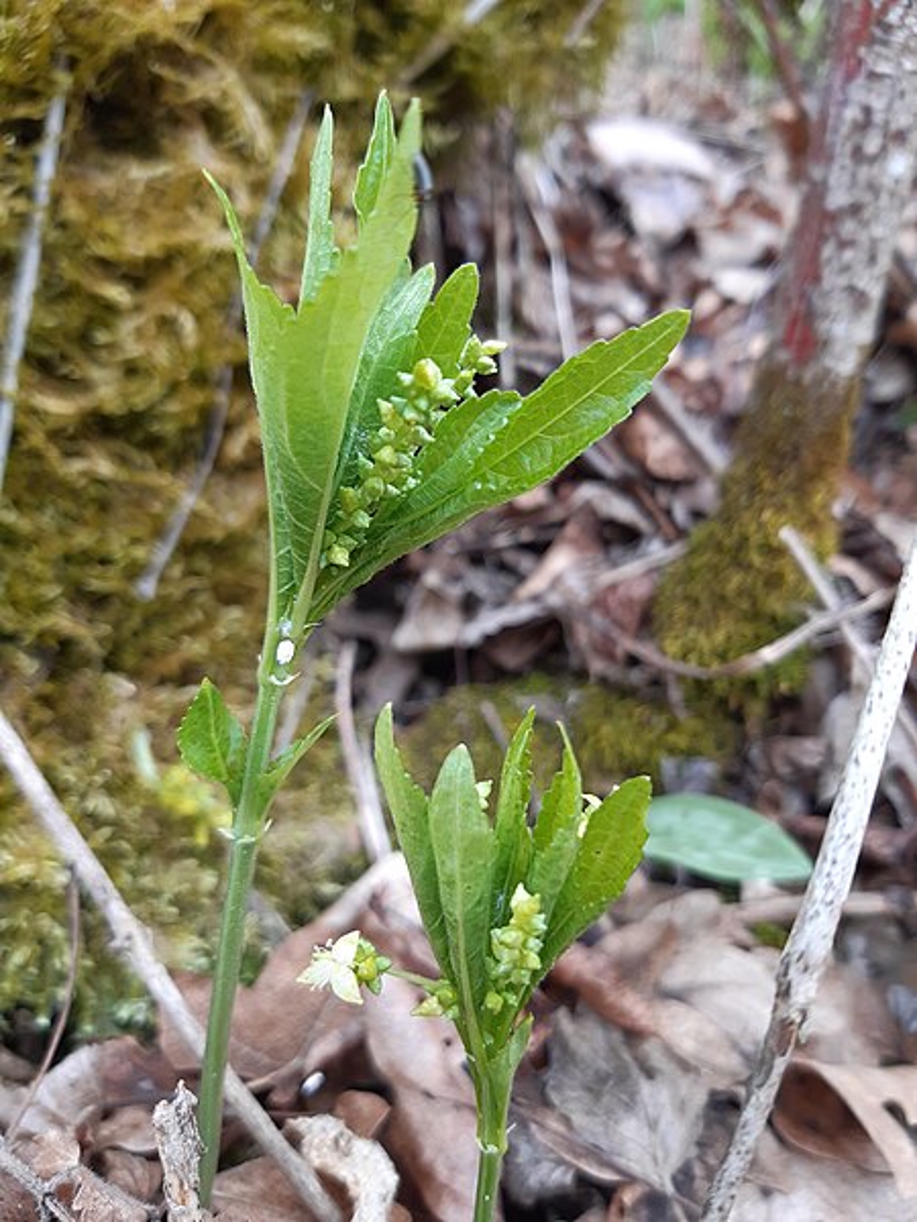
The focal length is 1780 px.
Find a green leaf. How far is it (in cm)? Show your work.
Pixel: (320, 373)
Edge pixels: (276, 618), (414, 104)
Apparent size = sqrt((414 - 276)^2 + (618 - 104)^2) = 532 px
Actual size ≈ 5.4 cm
Depth = focal length * actual size / apparent size = 1780 * 5.4 / 532 = 18.1 cm
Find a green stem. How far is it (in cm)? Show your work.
Pixel: (237, 919)
Edge pixels: (200, 1200), (274, 634)
Apparent size = sqrt((274 - 200)^2 + (1200 - 634)^2) = 571 px
Actual size ≈ 6.5 cm
Depth = focal length * actual size / apparent size = 1780 * 6.5 / 571 = 20.3 cm
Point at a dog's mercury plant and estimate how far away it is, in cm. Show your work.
Pixel: (375, 495)
Edge pixels: (204, 1196), (416, 104)
Apparent size = sqrt((416 - 204)^2 + (1196 - 104)^2) = 1112 px
Actual size ≈ 11.9 cm
Depth = focal length * actual size / apparent size = 1780 * 11.9 / 1112 = 19.0 cm
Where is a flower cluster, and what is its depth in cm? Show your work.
Pixel: (400, 442)
Edge pixels: (322, 563), (475, 337)
Apparent size = sqrt((475 - 322)^2 + (563 - 337)^2) = 273 px
Actual size ≈ 2.9 cm
Depth = focal length * actual size / apparent size = 1780 * 2.9 / 273 = 18.9 cm
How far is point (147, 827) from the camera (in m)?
0.290
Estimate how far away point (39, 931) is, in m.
0.267
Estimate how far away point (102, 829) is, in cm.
28.0
